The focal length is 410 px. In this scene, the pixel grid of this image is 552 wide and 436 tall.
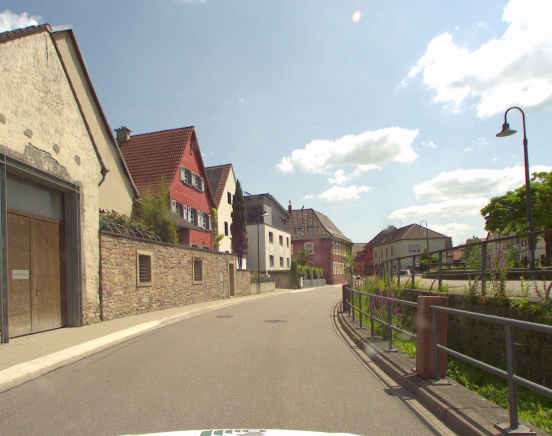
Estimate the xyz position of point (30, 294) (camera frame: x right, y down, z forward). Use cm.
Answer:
(-639, 191, 968)

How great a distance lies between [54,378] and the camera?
5635 mm

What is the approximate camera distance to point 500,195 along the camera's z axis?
2649 cm

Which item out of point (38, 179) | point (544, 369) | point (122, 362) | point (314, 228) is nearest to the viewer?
point (544, 369)

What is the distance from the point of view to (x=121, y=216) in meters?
16.0

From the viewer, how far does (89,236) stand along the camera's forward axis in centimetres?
1220

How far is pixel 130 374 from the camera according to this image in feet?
19.9

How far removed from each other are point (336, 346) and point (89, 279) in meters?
7.82

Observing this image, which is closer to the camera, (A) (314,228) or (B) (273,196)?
(B) (273,196)

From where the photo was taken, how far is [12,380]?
5.51m

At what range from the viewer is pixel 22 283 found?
30.9 ft

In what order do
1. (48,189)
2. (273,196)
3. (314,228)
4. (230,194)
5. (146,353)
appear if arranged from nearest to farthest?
(146,353) < (48,189) < (230,194) < (273,196) < (314,228)

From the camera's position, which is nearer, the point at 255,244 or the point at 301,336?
the point at 301,336

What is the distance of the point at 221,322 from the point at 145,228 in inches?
237

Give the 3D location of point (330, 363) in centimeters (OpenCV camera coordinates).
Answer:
(94, 258, 722)

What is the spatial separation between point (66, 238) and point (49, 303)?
203 cm

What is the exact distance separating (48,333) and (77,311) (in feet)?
4.53

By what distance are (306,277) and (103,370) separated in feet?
143

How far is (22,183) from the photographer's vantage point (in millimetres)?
9844

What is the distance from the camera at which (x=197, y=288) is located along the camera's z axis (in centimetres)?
2110

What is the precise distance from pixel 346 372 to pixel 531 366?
2.46 m

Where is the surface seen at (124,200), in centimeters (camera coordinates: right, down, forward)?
(-761, -88, 1967)
